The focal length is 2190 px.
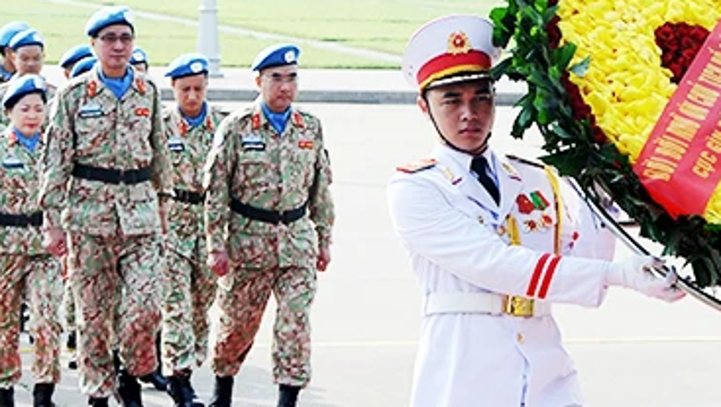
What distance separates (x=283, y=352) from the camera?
9.33 m

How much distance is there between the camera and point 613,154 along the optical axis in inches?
204

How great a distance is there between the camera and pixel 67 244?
372 inches

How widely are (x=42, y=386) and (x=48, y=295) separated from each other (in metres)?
0.45

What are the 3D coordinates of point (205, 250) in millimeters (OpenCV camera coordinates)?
(-748, 227, 10582)

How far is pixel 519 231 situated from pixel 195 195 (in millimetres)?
5019

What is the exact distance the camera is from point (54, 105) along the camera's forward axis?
934 centimetres

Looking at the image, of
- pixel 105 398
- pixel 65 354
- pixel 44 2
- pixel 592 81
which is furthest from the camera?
pixel 44 2

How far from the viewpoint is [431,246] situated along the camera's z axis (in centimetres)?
556

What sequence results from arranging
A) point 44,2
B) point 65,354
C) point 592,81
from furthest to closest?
point 44,2
point 65,354
point 592,81

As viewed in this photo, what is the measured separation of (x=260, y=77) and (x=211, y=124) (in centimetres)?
96

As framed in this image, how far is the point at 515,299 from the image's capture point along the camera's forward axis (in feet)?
18.3

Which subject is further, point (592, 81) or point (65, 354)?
point (65, 354)

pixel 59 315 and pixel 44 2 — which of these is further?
pixel 44 2

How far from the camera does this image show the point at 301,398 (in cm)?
1047

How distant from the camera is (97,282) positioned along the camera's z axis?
9425 millimetres

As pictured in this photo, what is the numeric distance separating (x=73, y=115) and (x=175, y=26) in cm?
3795

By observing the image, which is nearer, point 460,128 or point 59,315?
point 460,128

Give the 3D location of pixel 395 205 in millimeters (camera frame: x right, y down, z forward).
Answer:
(91, 5, 5668)

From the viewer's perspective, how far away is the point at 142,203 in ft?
30.6

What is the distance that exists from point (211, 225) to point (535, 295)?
4.13 meters

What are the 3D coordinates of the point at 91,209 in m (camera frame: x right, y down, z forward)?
(-1.13, 0.02, 9.26)

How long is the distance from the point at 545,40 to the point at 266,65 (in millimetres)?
4236
